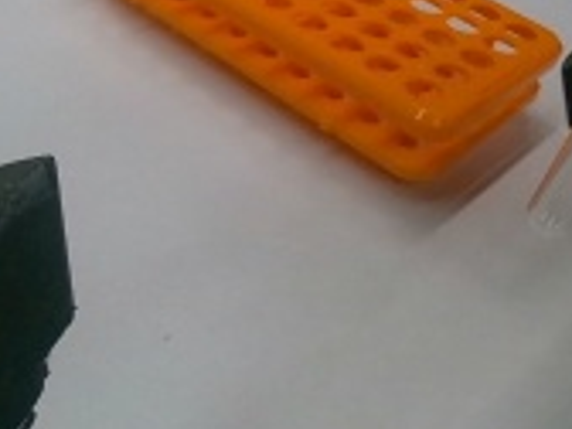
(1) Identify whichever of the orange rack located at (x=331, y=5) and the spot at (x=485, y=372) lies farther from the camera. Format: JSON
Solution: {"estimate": "orange rack located at (x=331, y=5)"}
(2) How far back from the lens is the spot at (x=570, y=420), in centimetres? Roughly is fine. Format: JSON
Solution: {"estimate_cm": 26}
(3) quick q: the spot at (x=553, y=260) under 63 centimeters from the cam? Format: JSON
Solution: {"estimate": true}
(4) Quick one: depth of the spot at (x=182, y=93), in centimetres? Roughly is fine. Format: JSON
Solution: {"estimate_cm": 37}
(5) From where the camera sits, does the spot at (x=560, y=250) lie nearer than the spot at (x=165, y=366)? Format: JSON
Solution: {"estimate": false}
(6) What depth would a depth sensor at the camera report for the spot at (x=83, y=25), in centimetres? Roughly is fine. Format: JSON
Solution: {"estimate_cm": 40}
